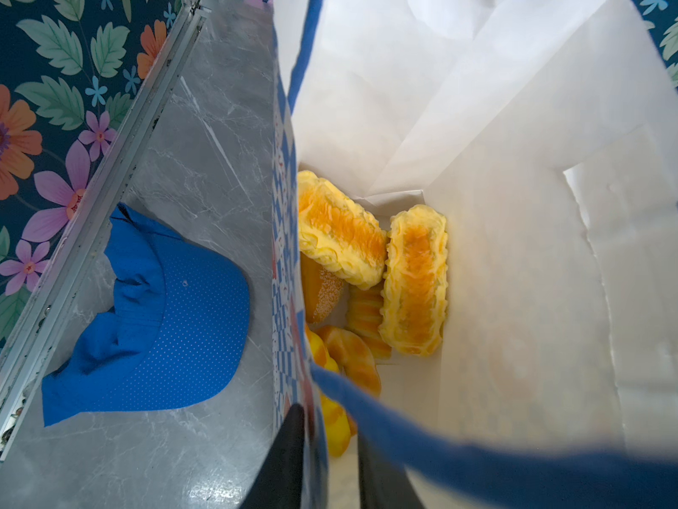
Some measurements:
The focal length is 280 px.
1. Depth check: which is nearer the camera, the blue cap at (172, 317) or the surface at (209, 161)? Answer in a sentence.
Between the blue cap at (172, 317) and the surface at (209, 161), the one that comes first in depth is the blue cap at (172, 317).
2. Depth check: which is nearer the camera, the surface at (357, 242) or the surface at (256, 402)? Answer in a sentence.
Between the surface at (357, 242) and the surface at (256, 402), the one that comes first in depth is the surface at (357, 242).
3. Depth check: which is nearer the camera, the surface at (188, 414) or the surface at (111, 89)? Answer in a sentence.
Between the surface at (188, 414) and the surface at (111, 89), the one that comes first in depth is the surface at (188, 414).
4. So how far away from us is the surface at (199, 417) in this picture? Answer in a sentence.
In this image, the depth of the surface at (199, 417) is roughly 29.6 centimeters.
